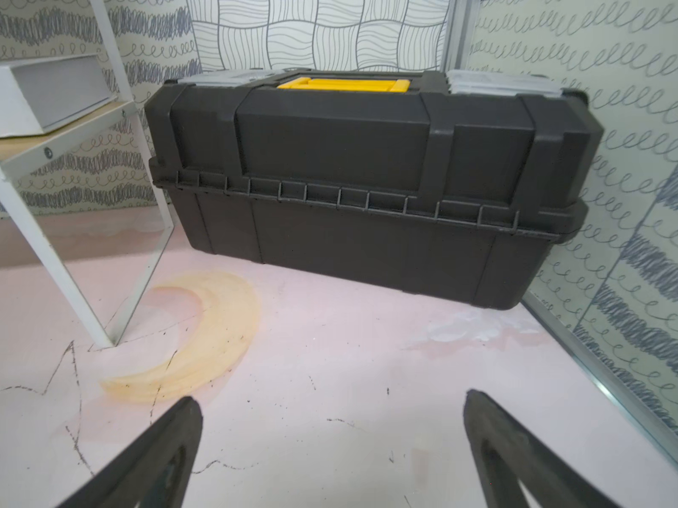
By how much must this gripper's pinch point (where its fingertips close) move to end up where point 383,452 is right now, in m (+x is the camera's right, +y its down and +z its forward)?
(0.033, 0.078, 0.103)

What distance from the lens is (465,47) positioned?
1.463ft

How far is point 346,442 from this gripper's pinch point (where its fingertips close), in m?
0.13

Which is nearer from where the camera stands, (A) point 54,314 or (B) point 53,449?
(B) point 53,449

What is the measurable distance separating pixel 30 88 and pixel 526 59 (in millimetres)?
479

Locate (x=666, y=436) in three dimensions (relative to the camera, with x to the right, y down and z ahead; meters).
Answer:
(0.246, 0.128, 0.225)

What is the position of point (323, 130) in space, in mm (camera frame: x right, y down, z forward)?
(-14, -98, 239)

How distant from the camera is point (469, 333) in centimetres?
28.0

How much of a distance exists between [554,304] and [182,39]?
57.9 cm

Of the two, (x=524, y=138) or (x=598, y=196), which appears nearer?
(x=524, y=138)

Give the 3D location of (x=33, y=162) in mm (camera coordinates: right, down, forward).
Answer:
(-203, -57, 181)

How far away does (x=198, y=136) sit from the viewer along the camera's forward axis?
27.0 centimetres

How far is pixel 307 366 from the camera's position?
250mm

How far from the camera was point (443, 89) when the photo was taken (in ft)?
0.82

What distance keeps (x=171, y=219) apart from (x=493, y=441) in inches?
17.77

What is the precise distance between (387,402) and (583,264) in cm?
24.3

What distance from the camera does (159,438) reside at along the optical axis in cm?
7.5

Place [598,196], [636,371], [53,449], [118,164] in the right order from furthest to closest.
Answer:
[118,164] → [598,196] → [636,371] → [53,449]

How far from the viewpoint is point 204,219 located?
1.076ft

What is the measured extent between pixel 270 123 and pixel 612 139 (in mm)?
307

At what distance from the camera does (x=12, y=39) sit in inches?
13.93

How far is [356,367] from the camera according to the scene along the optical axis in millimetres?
250

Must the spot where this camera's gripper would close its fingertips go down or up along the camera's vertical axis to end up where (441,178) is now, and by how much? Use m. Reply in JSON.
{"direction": "up", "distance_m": 0.106}

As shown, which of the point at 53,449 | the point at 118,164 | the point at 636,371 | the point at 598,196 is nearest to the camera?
the point at 53,449

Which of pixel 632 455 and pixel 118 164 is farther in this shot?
pixel 118 164

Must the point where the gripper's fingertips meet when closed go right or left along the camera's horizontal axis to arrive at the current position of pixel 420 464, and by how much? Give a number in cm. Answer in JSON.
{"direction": "right", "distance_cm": 5.7}

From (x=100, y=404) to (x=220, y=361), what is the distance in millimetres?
91
